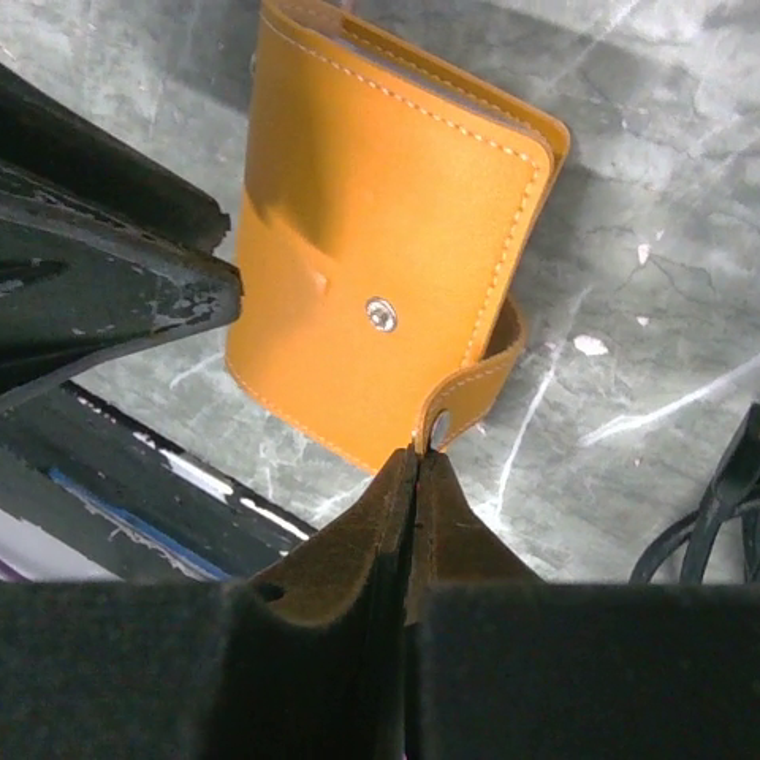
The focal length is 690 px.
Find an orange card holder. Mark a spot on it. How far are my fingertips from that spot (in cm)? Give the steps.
Where the fingertips would meet: pixel (419, 463), depth ≈ 14.9 cm
Orange card holder: pixel (402, 159), depth ≈ 13.6 cm
Ahead = object depth − fingertip depth = 13.6 − 14.9 = -1.3 cm
Right of the fingertips ≈ -0.3 cm
Down from the fingertips ≈ -6.2 cm
Straight-line distance = √(ahead² + right² + down²) = √((-1.3)² + (-0.3)² + (-6.2)²) = 6.3 cm
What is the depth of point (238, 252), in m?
0.176
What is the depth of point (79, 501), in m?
0.324
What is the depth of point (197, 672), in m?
0.031
